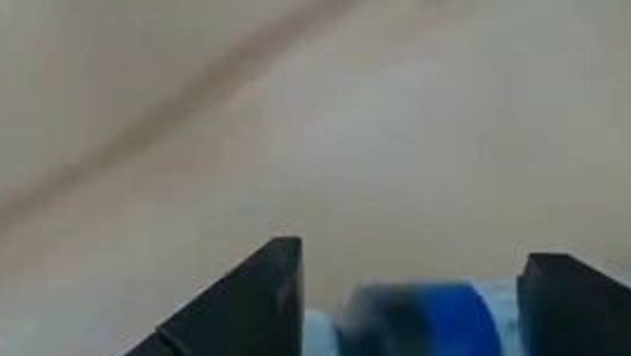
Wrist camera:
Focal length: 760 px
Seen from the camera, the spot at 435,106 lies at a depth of 136 millimeters.
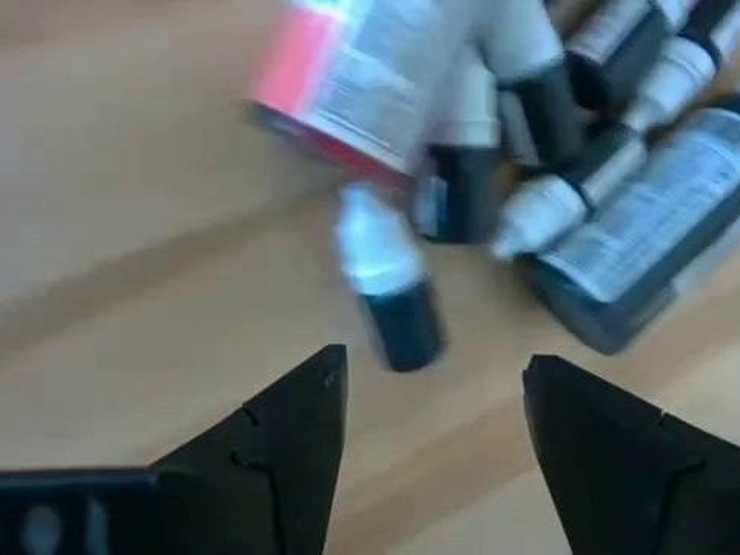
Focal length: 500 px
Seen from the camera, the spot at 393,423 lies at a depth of 151 millimeters.
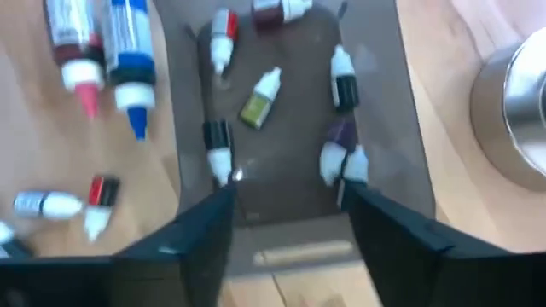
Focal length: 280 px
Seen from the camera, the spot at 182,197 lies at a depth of 224 millimeters.
